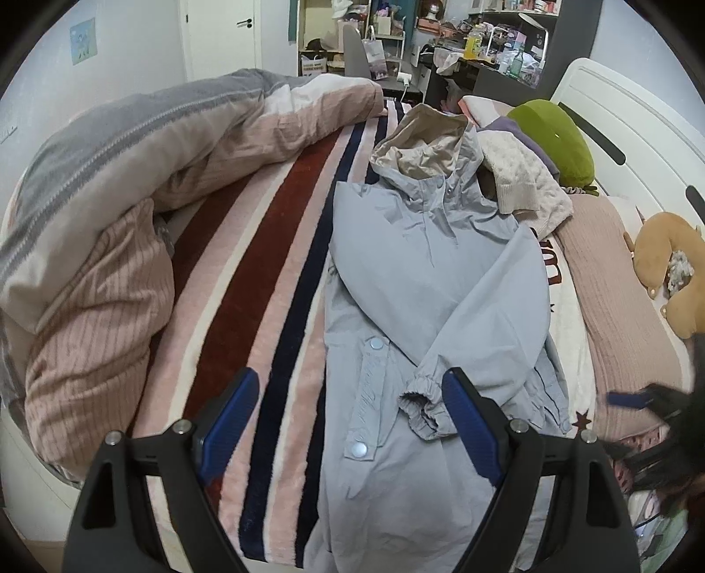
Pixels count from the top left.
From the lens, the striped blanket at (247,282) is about 40.0cm away.
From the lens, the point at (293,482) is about 25.6cm away.
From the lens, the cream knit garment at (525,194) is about 47.9cm away.
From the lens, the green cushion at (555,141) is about 51.9cm away.
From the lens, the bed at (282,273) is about 41.7cm away.
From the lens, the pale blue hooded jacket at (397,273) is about 38.2cm away.
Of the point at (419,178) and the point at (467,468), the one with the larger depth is the point at (419,178).
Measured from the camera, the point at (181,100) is 28.1cm away.
